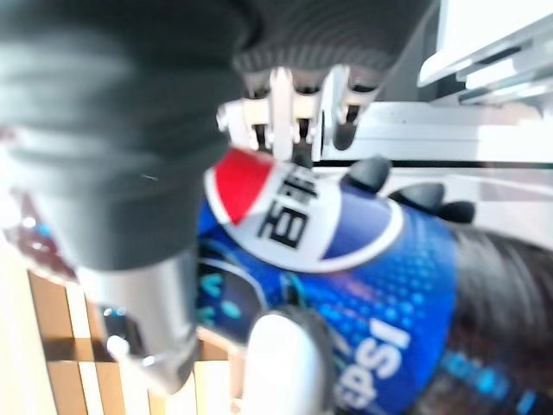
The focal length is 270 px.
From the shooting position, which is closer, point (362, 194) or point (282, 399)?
point (282, 399)

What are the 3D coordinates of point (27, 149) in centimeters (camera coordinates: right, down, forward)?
(-4.0, -1.2, 4.6)

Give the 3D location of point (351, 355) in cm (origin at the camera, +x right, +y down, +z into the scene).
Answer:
(2.3, 3.6, 7.4)

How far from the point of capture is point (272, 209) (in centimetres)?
8.8

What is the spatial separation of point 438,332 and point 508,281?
27 mm

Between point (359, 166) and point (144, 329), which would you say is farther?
point (359, 166)

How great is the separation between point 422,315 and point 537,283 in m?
0.037

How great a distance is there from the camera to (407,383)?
0.072m

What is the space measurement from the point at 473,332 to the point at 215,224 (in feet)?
0.256

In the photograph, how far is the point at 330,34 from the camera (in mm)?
63

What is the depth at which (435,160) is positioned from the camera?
0.318 metres

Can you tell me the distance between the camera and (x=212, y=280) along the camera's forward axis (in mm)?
78

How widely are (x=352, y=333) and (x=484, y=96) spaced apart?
13.84 inches

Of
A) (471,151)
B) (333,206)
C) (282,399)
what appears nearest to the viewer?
(282,399)

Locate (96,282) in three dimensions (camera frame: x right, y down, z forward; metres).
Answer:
(-0.036, 0.013, 0.060)

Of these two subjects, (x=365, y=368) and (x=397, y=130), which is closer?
(x=365, y=368)

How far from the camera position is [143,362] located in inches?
2.91

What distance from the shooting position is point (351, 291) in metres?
0.076

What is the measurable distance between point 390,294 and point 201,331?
5.6 cm

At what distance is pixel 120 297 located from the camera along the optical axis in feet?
0.204

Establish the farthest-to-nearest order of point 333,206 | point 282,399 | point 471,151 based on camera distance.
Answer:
point 471,151 → point 333,206 → point 282,399

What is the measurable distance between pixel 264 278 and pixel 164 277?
2.8 centimetres

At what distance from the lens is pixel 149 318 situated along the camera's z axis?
67mm
